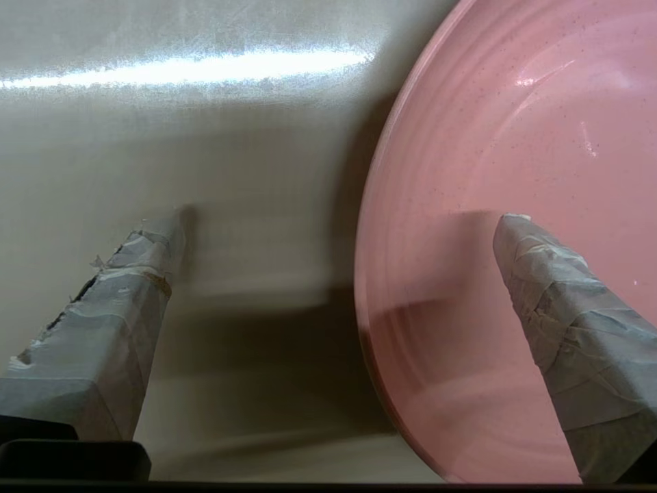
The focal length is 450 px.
Estimate the distance from the camera to the surface at 524,371. Answer in centimeters. A rough figure will do.

17 centimetres

Can you estimate how far the surface at 544,220 is from the surface at 289,227 in centimeters? A rough figure will do.

9 centimetres

Tell me the distance from the viewpoint to the surface at 313,272. Answer in centimeters. A rough figure will do.

15 centimetres

Give the 3D distance separating the surface at 118,103 and the surface at 313,272. Answer in centimeters. A rough figure will do.

8 centimetres

how far is the surface at 524,371 from the surface at 357,90 in real life
Answer in centimeters. A rough figure will do.

12 centimetres

